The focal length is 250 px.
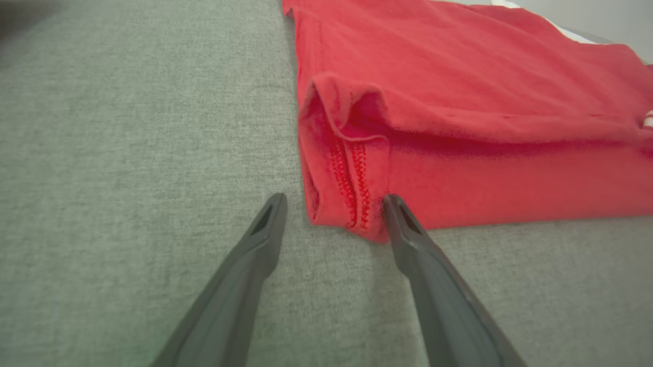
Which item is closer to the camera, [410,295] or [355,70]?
[410,295]

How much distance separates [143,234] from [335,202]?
0.069m

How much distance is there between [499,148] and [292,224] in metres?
0.114

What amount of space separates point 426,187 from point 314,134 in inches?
2.18

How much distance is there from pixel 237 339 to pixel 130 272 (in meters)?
0.048

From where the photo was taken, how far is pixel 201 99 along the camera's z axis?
12.1cm

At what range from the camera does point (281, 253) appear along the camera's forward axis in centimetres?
9.1

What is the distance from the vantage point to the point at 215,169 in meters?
0.103

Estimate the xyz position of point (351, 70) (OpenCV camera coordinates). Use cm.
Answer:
(1.4, -5.8, 13.5)

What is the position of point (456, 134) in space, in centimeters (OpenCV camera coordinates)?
(5.9, -1.9, 11.2)

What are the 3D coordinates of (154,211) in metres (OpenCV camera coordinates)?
(-0.062, 0.013, 0.091)

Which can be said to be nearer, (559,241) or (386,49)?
(559,241)

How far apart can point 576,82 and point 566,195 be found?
5.42 inches

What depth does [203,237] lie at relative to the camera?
0.294 feet

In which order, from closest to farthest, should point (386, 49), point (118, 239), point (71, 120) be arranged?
point (118, 239) → point (71, 120) → point (386, 49)

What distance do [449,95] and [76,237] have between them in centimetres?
18.7

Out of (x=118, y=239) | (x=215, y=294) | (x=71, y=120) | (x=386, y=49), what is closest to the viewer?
(x=215, y=294)

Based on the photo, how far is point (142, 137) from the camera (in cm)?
10.5

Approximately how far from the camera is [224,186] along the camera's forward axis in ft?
0.327

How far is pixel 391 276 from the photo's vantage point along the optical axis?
93 mm

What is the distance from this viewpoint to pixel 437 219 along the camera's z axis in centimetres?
10.7

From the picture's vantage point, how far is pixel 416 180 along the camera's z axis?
11.3 centimetres
